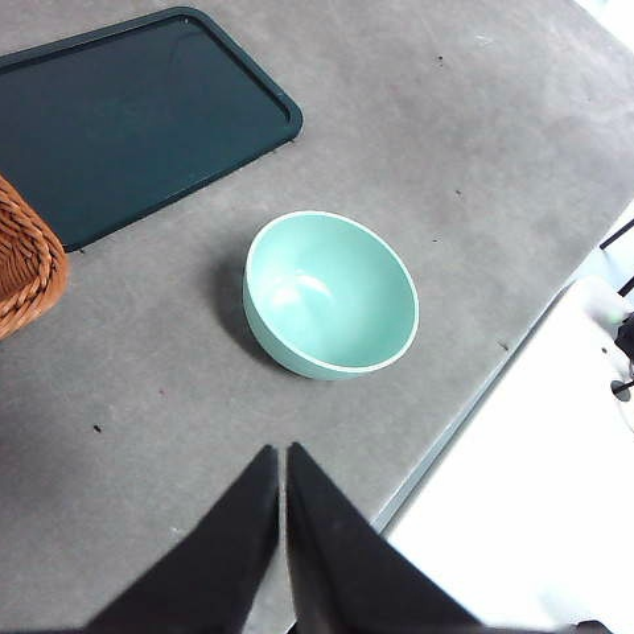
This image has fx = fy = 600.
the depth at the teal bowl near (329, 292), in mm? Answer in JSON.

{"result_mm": 449}

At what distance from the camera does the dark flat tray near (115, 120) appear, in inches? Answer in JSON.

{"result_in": 18.0}

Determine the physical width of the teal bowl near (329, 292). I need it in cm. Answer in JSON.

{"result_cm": 12.1}

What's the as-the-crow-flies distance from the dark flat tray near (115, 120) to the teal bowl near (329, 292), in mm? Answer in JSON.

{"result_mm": 209}

